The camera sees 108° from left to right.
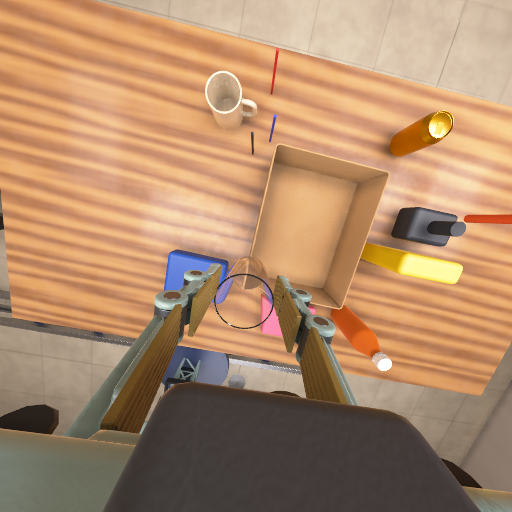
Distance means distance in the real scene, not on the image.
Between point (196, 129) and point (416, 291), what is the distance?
0.832m

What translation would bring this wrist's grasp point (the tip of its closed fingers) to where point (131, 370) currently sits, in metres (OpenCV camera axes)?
(-0.037, 0.006, -0.133)

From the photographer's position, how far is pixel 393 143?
0.483 meters

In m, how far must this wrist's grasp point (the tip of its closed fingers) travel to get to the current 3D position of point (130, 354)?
0.126

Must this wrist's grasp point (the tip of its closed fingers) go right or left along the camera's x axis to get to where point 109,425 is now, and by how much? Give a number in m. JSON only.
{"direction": "left", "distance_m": 0.032}

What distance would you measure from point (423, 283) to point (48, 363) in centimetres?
254.5

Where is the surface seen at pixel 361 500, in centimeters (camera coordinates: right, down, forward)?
(0.8, 1.9, 1.5)

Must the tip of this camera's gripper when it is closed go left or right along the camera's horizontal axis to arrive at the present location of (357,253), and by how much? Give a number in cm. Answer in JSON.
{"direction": "right", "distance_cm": 25.9}

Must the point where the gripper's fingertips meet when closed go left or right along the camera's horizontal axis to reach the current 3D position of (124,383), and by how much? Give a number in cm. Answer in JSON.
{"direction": "left", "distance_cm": 3.6}

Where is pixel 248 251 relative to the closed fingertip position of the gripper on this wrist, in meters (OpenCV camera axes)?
(-0.014, -0.051, 0.367)

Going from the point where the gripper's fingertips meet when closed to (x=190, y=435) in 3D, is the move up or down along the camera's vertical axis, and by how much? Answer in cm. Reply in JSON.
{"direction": "up", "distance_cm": 2.1}

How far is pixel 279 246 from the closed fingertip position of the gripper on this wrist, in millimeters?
375

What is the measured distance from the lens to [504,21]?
103.6 cm

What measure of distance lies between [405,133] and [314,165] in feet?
0.741

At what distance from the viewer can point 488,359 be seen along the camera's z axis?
2.167 ft

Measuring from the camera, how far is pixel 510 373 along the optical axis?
1556 mm

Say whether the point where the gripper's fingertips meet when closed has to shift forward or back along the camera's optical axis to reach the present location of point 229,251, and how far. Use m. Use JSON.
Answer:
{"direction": "forward", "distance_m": 0.367}

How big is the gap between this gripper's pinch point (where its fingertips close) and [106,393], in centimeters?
14.2

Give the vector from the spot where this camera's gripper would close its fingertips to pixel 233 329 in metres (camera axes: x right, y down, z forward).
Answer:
(-0.067, 0.214, 0.425)

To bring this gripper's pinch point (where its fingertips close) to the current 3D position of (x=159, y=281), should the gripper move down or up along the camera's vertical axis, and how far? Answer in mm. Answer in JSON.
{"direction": "down", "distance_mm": 44}
